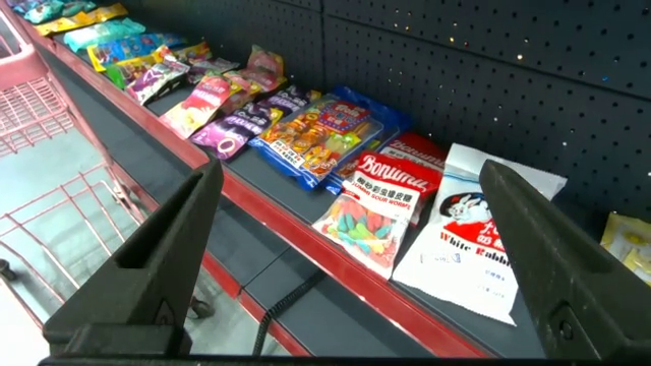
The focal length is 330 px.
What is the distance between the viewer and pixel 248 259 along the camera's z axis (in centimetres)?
89.4

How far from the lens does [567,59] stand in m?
0.405

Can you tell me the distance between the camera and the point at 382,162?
0.494 meters

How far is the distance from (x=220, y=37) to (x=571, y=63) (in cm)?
79.7

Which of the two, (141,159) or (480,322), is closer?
(480,322)

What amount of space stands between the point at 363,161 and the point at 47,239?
1.153 meters

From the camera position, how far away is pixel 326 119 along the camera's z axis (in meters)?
0.594

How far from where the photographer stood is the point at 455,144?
1.529 ft

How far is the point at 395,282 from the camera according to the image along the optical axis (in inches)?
15.99

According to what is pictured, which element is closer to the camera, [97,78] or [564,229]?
[564,229]

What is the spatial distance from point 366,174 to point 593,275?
410 mm

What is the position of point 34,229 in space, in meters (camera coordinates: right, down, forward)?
(-0.976, 0.152, 1.117)

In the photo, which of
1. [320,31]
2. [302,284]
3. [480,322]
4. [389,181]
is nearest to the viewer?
[480,322]

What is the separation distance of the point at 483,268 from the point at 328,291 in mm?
493

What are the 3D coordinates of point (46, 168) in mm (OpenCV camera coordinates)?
(-1165, -65, 1389)

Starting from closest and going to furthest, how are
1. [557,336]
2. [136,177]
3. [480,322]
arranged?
1. [557,336]
2. [480,322]
3. [136,177]

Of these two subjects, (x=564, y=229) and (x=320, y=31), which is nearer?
(x=564, y=229)

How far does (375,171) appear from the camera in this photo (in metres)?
0.484

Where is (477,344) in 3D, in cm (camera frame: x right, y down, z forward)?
(16.5, 17.3, 36.0)

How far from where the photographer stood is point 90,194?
47.67 inches

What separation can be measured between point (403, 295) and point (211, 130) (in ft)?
1.451

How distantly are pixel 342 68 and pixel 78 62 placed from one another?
75.8cm

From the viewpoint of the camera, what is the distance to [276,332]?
0.792 m
